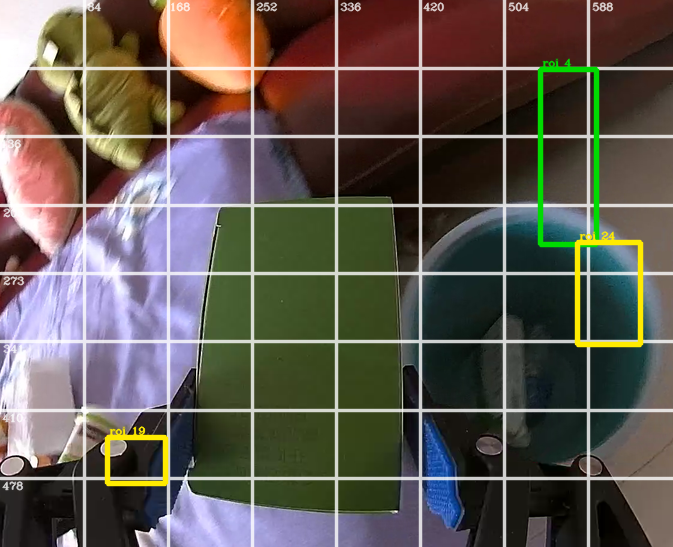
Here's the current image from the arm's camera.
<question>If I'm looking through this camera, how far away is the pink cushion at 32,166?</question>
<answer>75.1 centimeters</answer>
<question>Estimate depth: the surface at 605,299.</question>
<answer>29.2 centimeters</answer>
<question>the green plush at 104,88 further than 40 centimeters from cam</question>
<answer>yes</answer>
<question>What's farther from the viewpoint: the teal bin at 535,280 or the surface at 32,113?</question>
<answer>the surface at 32,113</answer>
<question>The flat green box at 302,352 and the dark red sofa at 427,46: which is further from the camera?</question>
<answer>the dark red sofa</answer>
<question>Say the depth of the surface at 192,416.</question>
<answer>9.4 centimeters</answer>
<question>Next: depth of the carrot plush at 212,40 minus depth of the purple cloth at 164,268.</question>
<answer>32.1 centimeters</answer>
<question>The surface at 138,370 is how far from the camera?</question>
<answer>31.4 centimeters</answer>
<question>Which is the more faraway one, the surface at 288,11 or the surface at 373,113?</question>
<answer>the surface at 288,11</answer>
